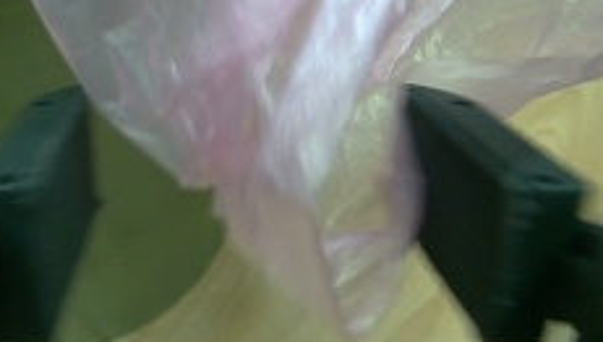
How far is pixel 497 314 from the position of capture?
83 mm

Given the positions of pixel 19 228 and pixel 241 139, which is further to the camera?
pixel 241 139

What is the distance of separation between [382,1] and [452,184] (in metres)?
0.032

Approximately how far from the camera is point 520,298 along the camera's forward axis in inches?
3.22

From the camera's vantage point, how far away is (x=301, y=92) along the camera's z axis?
93mm

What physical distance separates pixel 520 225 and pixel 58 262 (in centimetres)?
6.2

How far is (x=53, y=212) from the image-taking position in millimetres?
74

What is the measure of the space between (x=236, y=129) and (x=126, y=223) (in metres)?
0.109

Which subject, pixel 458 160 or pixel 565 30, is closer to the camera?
pixel 458 160

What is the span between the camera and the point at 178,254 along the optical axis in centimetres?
22.9

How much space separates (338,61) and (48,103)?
49 mm

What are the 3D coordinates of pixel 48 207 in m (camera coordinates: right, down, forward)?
(-0.033, 0.005, 0.072)

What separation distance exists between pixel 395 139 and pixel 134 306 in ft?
0.533

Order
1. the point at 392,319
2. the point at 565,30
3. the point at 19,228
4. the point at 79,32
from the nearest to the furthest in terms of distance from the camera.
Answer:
the point at 19,228 → the point at 79,32 → the point at 565,30 → the point at 392,319

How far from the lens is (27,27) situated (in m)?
0.112

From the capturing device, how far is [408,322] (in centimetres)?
24.7

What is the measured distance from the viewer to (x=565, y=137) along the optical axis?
31.3cm

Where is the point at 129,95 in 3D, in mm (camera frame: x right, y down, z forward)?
(-29, -13, 92)

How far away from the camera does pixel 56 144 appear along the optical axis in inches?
3.03

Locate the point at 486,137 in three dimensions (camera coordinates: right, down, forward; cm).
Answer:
(2.6, -0.5, 8.8)

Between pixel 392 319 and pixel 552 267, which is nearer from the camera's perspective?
pixel 552 267

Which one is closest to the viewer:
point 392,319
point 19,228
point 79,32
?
point 19,228
